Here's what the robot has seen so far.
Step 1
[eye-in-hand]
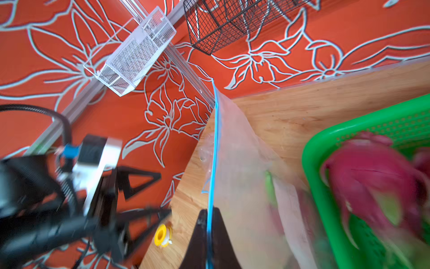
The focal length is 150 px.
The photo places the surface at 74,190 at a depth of 8.5 inches.
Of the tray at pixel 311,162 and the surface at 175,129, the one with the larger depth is the surface at 175,129.
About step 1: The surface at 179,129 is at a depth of 27.8 inches.
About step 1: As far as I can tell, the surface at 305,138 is 16.1 inches from the camera.
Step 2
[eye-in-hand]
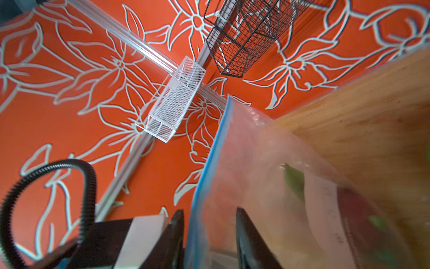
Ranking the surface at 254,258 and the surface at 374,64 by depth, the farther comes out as the surface at 374,64.
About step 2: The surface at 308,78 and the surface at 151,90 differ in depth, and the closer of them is the surface at 308,78.
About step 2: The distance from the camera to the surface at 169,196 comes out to 20.4 inches.
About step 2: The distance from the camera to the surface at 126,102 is 21.2 inches.
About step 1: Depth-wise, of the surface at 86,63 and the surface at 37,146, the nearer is the surface at 37,146.
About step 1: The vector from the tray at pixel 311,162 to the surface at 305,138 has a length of 5.5 inches.
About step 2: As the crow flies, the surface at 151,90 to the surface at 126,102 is 4.0 inches.
